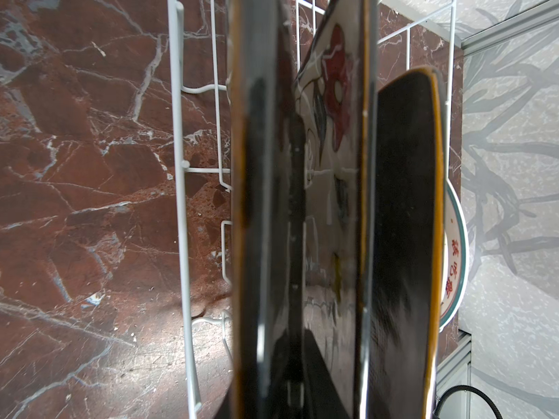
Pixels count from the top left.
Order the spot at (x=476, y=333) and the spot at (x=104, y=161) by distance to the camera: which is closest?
spot at (x=104, y=161)
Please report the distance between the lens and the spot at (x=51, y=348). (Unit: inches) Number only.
7.8
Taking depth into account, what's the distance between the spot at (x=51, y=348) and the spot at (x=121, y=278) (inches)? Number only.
2.7
